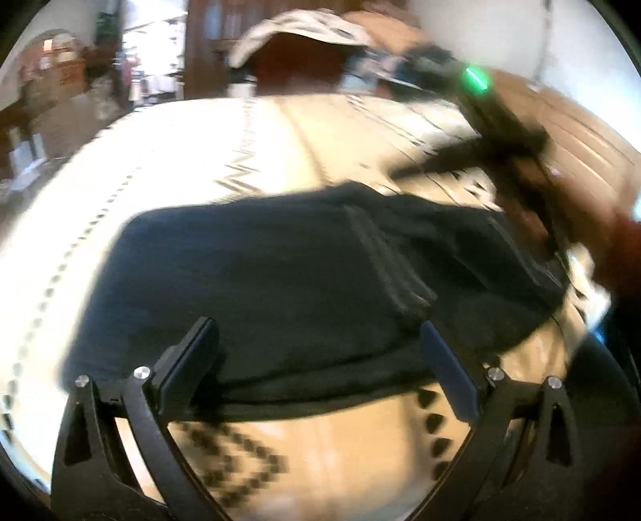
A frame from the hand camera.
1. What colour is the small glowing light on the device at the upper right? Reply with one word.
Green
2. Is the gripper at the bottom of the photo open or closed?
It's open.
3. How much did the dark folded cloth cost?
I can't tell its price from the photo.
4. Taking depth into account, what's the distance between the yellow bedspread at pixel <192, 160> and the spot at pixel <280, 280>? Tell me briefly.
roughly 0.341 metres
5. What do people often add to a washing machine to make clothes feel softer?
Fabric softener
6. the yellow bedspread at pixel <192, 160> vs the spot at pixel <280, 280>, which is further away
Tell me briefly.
The yellow bedspread is the more distant one.
